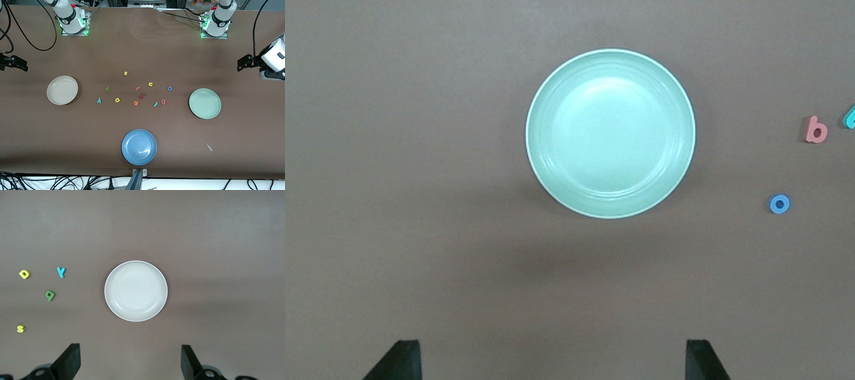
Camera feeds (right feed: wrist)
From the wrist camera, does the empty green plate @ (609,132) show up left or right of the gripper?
Confirmed: right.
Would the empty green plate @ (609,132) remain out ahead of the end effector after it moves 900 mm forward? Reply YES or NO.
NO
